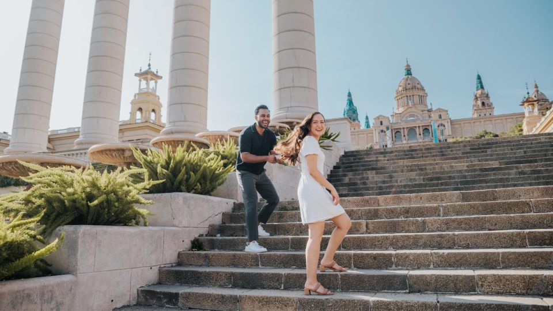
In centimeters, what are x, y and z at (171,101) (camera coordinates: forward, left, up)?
(1590, 448, 232)

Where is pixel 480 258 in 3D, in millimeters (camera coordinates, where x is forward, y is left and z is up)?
(4172, -2279, -1151)

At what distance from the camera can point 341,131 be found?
1526 centimetres

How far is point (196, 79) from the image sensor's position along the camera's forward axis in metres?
16.1

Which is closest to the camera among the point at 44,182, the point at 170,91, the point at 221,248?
the point at 44,182

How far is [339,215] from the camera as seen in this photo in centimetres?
407

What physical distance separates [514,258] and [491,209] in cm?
158

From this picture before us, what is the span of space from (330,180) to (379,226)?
534 cm

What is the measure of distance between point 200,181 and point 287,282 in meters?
2.87

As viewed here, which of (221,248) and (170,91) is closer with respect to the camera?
(221,248)

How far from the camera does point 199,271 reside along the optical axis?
4.96m

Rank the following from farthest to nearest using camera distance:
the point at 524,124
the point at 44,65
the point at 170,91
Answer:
the point at 524,124 > the point at 44,65 > the point at 170,91

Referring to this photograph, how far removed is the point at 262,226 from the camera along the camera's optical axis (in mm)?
6098

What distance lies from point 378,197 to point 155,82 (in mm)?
56122

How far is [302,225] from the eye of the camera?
231 inches

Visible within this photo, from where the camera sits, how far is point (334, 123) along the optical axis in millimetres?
15469

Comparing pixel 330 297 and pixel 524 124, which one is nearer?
pixel 330 297

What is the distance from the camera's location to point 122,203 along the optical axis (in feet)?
15.8

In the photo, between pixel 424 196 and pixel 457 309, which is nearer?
pixel 457 309

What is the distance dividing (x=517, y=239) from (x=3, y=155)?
38.5 feet

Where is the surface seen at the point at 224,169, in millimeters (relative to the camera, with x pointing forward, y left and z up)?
(7109, 983, -258)

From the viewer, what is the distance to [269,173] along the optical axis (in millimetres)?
8047

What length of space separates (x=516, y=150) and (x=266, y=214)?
921cm
